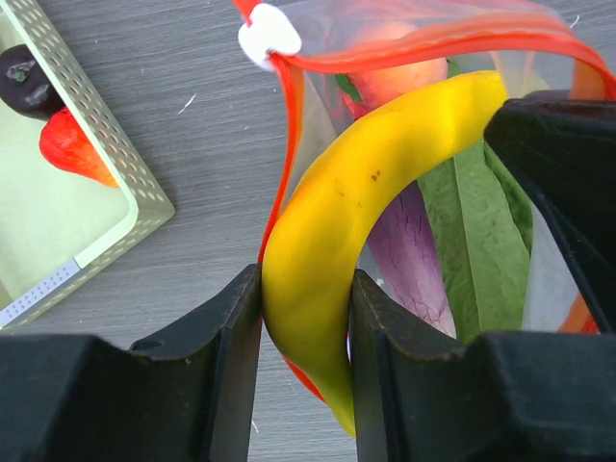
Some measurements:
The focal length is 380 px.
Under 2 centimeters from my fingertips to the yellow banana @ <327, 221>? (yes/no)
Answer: no
